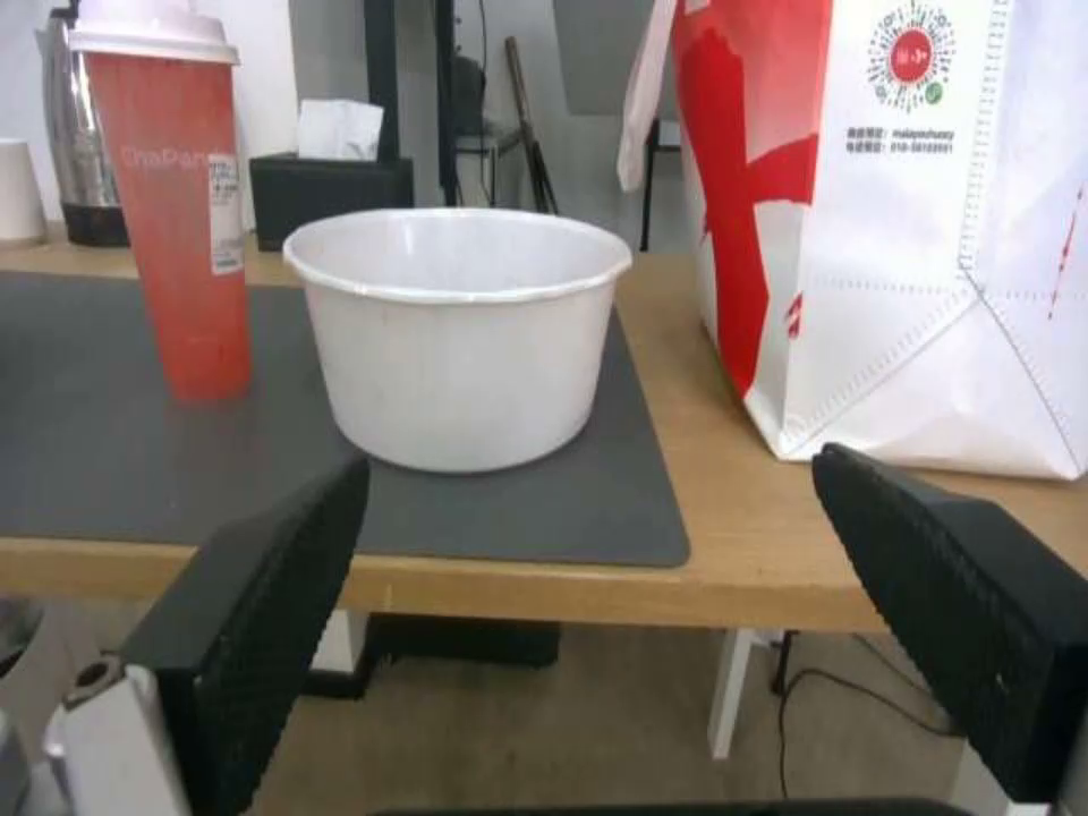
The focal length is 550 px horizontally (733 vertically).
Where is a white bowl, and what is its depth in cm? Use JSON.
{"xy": [458, 333], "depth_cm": 29.0}
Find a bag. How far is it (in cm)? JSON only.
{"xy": [908, 227], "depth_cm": 33.1}
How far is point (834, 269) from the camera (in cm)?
34.4
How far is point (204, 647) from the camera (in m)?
0.068
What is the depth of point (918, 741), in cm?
124.0
